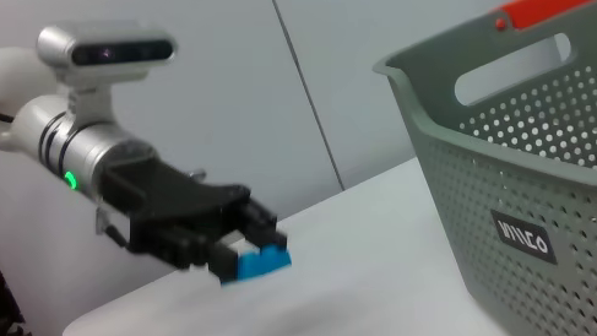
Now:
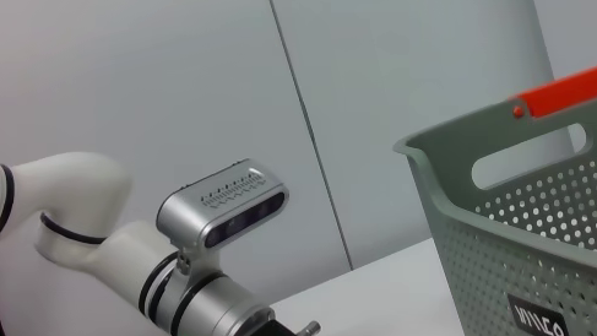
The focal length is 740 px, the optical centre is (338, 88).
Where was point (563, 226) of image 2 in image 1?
[548, 138]
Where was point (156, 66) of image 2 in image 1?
out of view
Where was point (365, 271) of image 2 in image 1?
[356, 191]
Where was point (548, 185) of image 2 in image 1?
[533, 98]
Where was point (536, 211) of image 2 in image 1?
[521, 124]
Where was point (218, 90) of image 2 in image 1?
[196, 17]
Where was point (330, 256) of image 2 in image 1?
[322, 182]
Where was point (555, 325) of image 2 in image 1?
[539, 239]
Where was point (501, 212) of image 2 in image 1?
[486, 127]
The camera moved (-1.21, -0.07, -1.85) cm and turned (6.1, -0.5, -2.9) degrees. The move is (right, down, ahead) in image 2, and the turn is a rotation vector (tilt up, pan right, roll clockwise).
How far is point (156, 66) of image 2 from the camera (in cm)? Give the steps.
Same point in image 1: out of view, so can't triangulate
Depth ≈ 87.5 cm
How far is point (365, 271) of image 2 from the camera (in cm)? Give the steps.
Same point in image 1: (356, 191)
Lens distortion: small
Without the rotation = (356, 191) rotated by (-6.1, 0.5, 2.9) degrees = (356, 274)
Parallax in x = 356 − 365 = -9 px, too small to triangulate
Depth ≈ 89.6 cm
